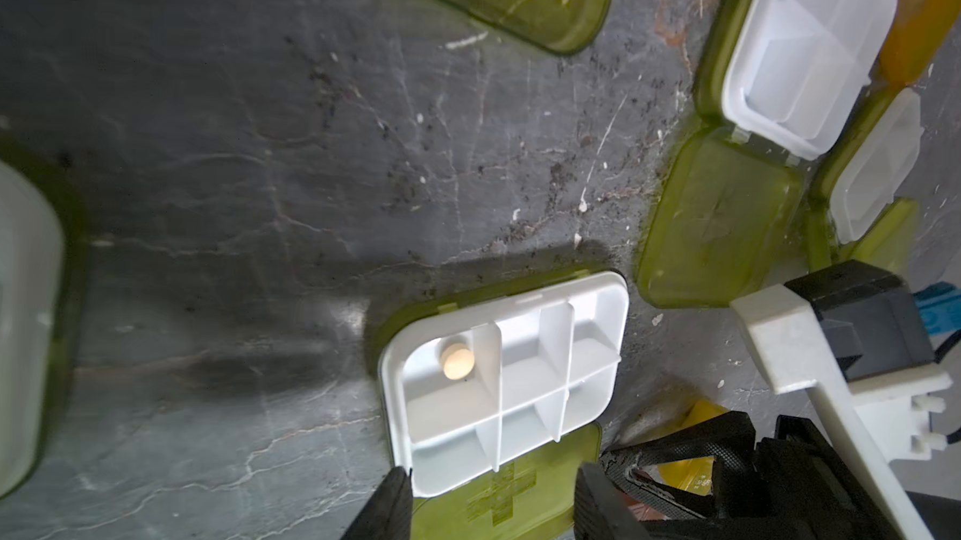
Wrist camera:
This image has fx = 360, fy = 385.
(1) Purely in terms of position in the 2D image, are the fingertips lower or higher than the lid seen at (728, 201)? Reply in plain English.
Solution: The fingertips are lower in the 2D image.
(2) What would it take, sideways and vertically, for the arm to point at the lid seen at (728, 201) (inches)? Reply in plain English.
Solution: Relative to where the gripper currently aims, the lid seen at (728, 201) lies 4.3 inches to the right and 1.8 inches up.
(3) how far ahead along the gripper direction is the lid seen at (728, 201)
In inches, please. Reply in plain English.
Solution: The approach depth from the fingertips to the lid seen at (728, 201) is about 4.0 inches.
